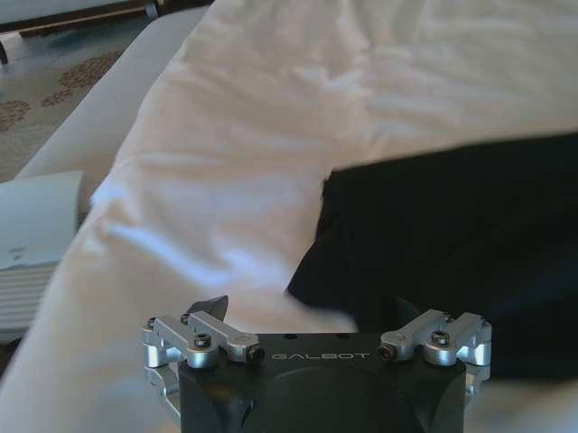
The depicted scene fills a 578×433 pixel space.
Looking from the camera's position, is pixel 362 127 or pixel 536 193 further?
pixel 362 127

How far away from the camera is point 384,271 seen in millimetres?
227

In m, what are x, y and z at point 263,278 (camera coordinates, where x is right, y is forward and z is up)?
(-0.020, 0.260, -0.041)

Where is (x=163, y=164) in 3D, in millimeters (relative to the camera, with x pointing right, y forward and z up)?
(-111, 309, 49)

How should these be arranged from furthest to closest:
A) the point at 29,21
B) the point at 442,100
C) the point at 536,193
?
the point at 29,21, the point at 442,100, the point at 536,193

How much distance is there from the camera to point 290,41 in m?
0.531

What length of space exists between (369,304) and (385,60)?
31.5 cm

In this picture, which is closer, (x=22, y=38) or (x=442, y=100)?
(x=442, y=100)

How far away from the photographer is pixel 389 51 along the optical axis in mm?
427

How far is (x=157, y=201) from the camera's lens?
28.5 cm

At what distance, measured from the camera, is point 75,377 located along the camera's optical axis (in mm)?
194

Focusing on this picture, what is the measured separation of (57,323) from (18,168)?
1854 mm

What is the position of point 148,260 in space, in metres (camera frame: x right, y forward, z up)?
(-0.105, 0.261, -0.029)

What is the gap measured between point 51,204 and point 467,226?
0.583 metres

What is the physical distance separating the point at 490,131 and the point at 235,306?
0.861 feet

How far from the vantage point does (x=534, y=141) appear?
0.950 feet

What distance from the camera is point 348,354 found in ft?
0.421

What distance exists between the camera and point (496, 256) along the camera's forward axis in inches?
8.72

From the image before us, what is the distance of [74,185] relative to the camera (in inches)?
21.90

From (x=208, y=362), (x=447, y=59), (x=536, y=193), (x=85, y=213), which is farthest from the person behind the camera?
(x=85, y=213)

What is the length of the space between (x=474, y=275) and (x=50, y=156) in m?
0.880

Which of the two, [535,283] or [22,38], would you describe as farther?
[22,38]

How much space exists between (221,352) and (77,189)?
1.751 ft
